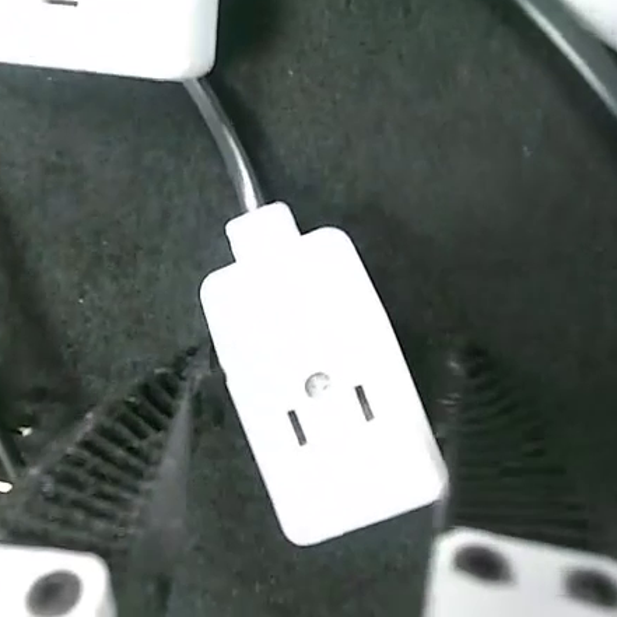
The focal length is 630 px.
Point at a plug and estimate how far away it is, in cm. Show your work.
Position in the image: (323, 393)
Endpoints: (233, 398), (395, 336)
Span in pixels = √((395 − 233)² + (398 − 336)²) = 173 px
Physical span ≈ 2.9 cm
Distance from the camera = focal length × physical span / span in pixels = 630 × 2.9 / 173 = 10.6 cm
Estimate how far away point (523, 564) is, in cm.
7.3
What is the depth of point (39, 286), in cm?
12.6
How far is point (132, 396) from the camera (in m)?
0.11
